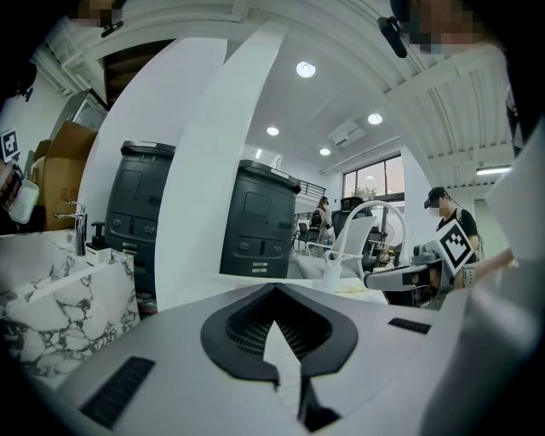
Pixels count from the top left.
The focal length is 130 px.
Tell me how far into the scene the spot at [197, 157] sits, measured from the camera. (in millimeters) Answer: 357 millimeters.
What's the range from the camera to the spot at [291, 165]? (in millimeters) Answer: 6571 millimeters.
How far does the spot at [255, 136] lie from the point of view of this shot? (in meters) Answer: 5.746 meters.
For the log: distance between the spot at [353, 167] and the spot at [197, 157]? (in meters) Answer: 8.041 meters.
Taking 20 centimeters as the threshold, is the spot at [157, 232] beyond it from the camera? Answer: Yes.
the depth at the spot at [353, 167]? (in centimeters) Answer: 622.3 centimeters.
